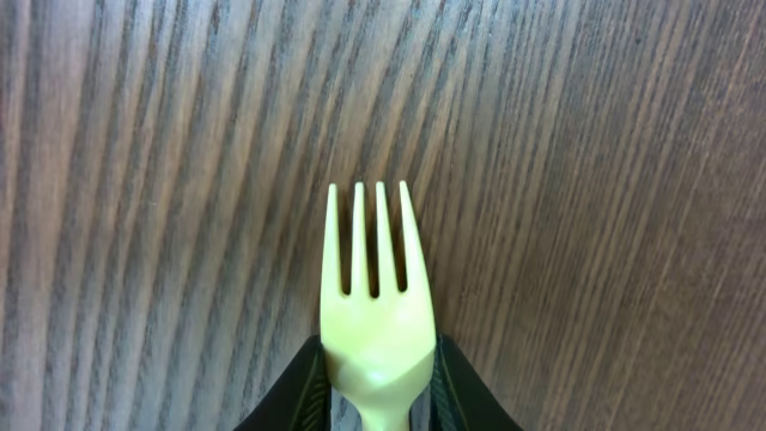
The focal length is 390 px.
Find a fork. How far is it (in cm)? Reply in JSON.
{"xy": [376, 329], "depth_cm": 8.6}
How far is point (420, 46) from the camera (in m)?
0.08
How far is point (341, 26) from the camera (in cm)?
8.0
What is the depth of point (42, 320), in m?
0.09
